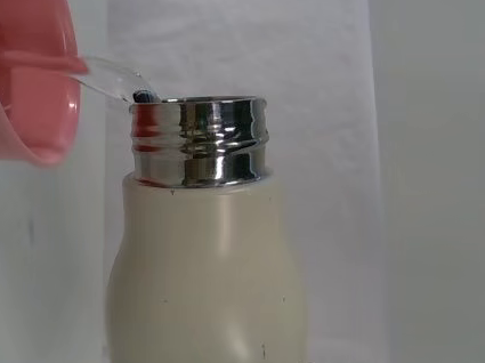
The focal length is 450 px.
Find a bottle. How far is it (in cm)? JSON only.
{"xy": [205, 306], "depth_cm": 12.2}
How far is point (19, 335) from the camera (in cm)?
26.2
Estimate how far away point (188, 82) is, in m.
0.548
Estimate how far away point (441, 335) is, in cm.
67.9
